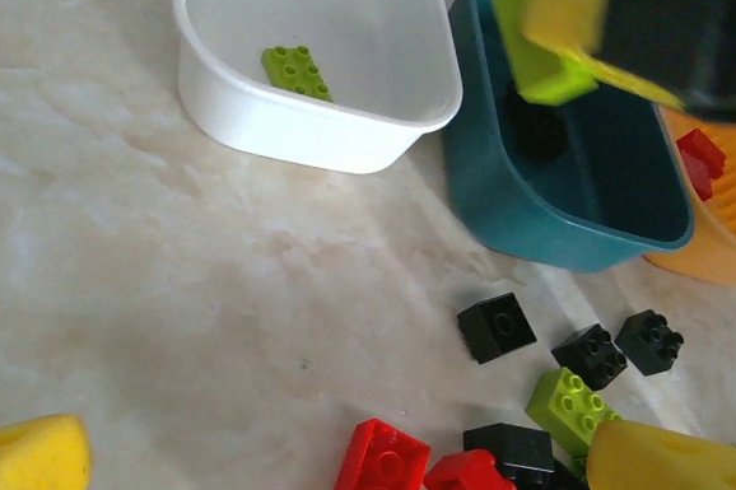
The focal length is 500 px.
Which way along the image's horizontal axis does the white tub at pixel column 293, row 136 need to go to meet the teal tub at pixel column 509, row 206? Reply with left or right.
right
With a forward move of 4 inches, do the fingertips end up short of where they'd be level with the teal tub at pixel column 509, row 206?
yep
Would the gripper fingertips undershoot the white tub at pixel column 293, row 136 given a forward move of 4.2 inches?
yep
